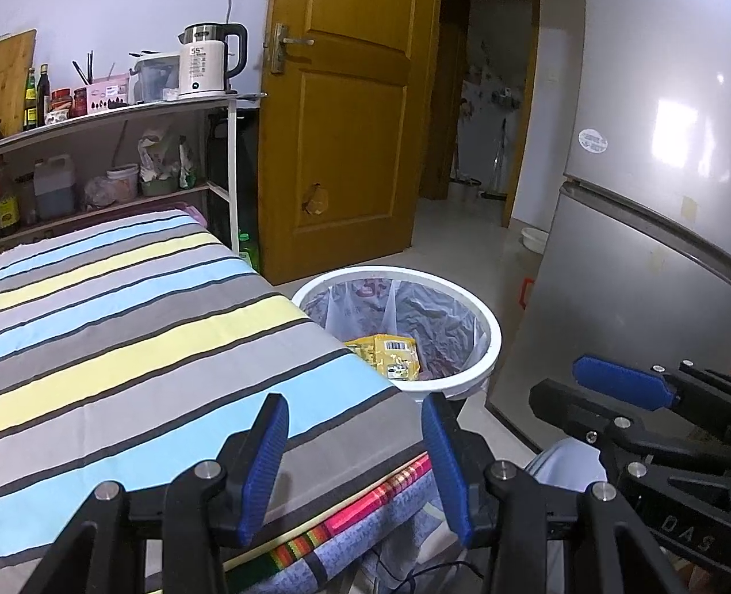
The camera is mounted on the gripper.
the striped cloth near (88, 341) distance from lens ... 23.1 centimeters
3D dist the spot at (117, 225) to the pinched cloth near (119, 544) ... Can't see any pinched cloth
the spot at (260, 323) range from camera ... 28.4 centimeters
